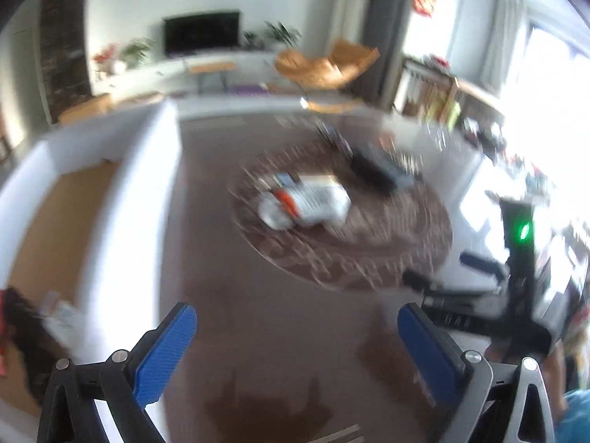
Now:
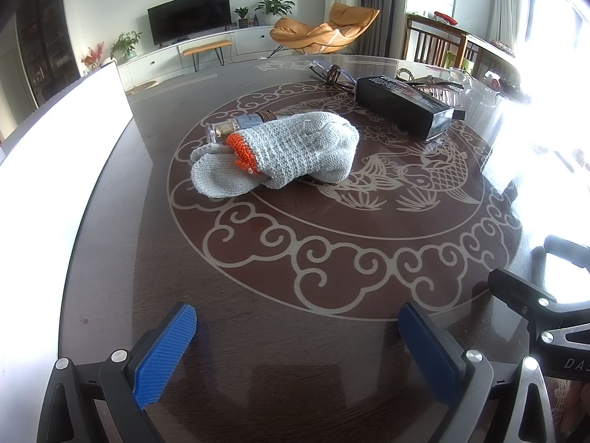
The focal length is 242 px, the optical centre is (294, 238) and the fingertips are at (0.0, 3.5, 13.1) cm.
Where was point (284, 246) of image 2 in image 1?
[307, 255]
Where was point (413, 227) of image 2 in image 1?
[375, 249]
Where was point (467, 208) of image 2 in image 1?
[409, 243]
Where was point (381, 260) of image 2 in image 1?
[354, 265]
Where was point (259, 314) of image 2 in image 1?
[297, 288]
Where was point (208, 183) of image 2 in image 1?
[271, 221]
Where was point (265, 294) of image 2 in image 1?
[299, 277]
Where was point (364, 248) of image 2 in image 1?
[346, 258]
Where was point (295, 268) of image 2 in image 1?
[312, 265]
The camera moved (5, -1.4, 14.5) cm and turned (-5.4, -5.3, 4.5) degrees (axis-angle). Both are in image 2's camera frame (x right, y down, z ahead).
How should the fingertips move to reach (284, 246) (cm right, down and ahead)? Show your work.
In image 1: (307, 255)
Lens distortion: small
Without the rotation = (307, 255) rotated by (5.4, 5.3, -4.5) degrees = (330, 230)
Shift in x = 330 - 284 = 46 px
Pixels from centre = 330 - 294 = 36 px
Depth = (focal length × move right - pixels from centre × move ahead) / shift = (242 × 5 - 36 × 14.5) / 46 = (1210 - 522) / 46 = 688 / 46 = 15.0 cm
Right of the camera = (x - centre x) × depth / focal length = (284 - 294) × 15.0 / 242 = -0.6 cm
Down from the camera = (y - centre y) × depth / focal length = (246 - 238) × 15.0 / 242 = 0.5 cm
From the fingertips = (right, down, depth) - fingertips = (-0.6, 0.5, 15.0) - (0.0, 3.5, 13.1) = (-0.6, -3.0, 1.9) cm
Between the fingers? no
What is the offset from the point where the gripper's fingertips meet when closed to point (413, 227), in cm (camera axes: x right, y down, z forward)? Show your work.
In image 1: (375, 249)
Lens distortion: too large to triangulate
Depth ≈ 15.9 cm
Right of the camera ≈ 8.5 cm
Down from the camera ≈ -0.8 cm
From the fingertips = (right, down, depth) - fingertips = (8.5, -0.8, 15.9) - (0.0, 3.5, 13.1) = (8.5, -4.3, 2.8) cm
Between the fingers? no
